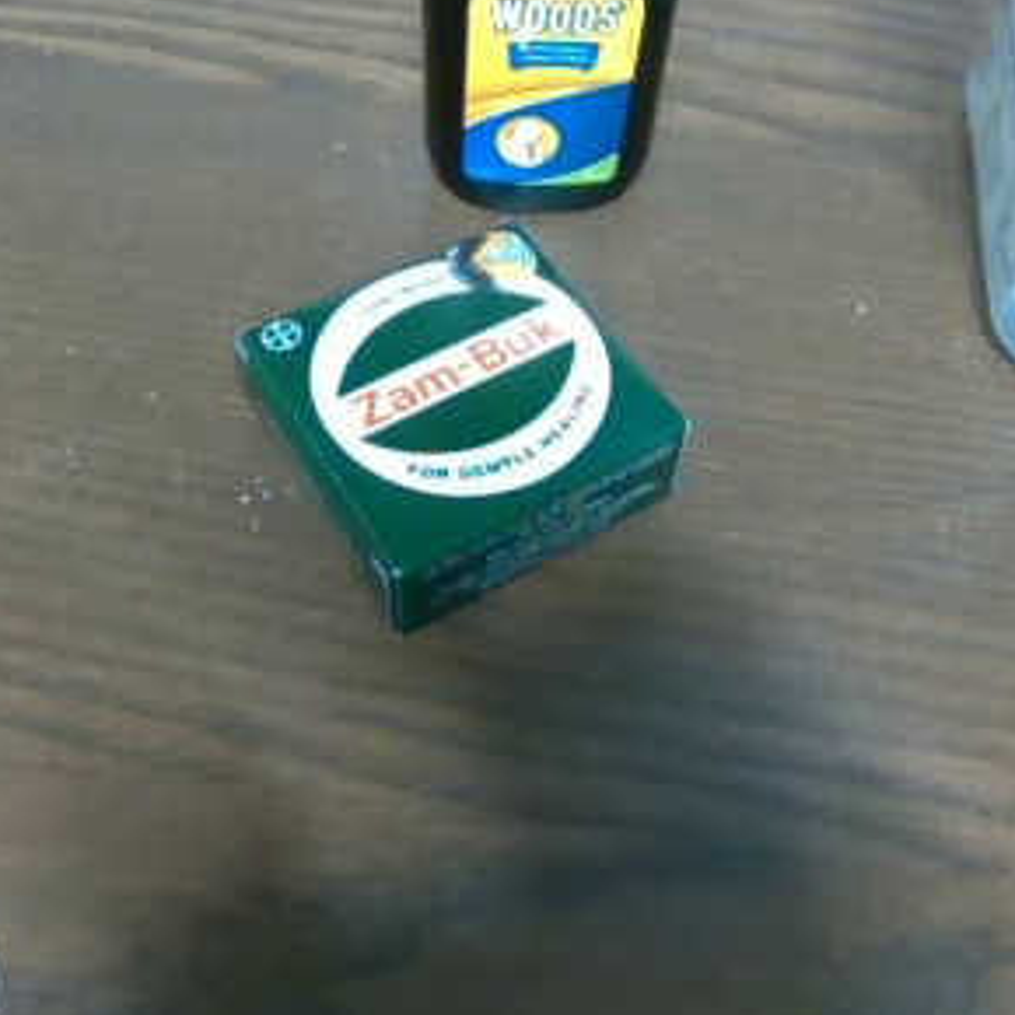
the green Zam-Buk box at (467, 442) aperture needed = 2.5 inches
